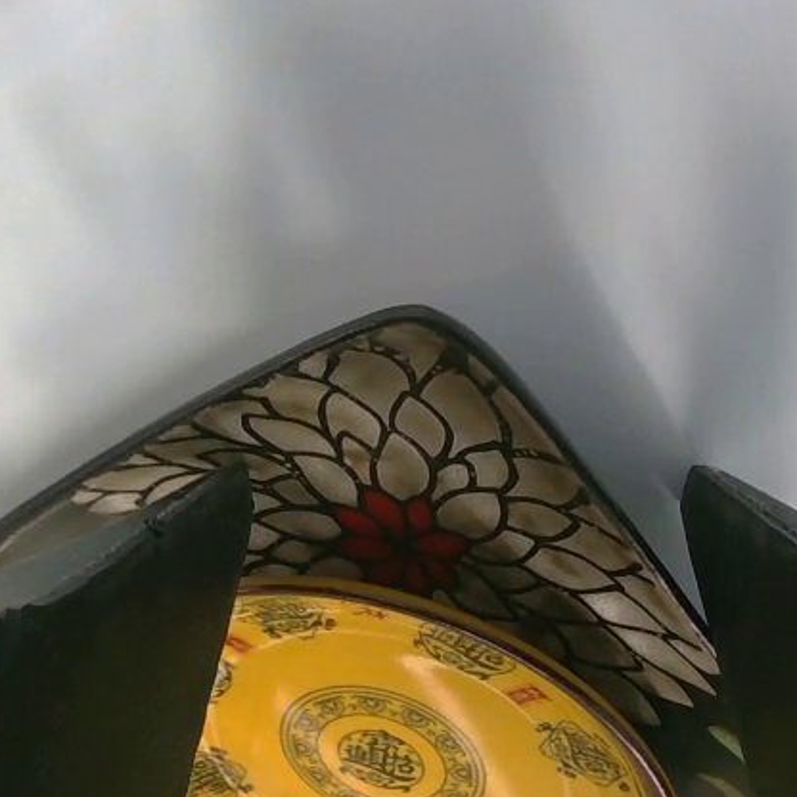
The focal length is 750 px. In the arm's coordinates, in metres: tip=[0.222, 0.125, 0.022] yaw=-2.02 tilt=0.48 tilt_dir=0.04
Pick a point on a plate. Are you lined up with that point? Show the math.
Plate: at (407, 700)
Where the gripper would land: (457, 470)
Error right in the image ≈ -0.007 m
Error up in the image ≈ -0.048 m
Image right, in the arm's axes = (cos(yaw), sin(yaw)) = (cos(-2.02), sin(-2.02)) = (-0.434, -0.901)
Image up, in the arm's axes = (-sin(yaw), cos(yaw)) = (0.901, -0.434)
Move = error right · image right + error up · image up = -0.007 · (-0.434, -0.901) + (-0.048) · (0.901, -0.434) = (-0.040, 0.027) m
Goal = tip + move = (0.222, 0.125) + (-0.040, 0.027) = (0.182, 0.152) m
Length of the move = √((-0.040)² + 0.027²) = 0.048 m
Lined up (within 0.02 m)? 0.048 ≥ 0.02, so no
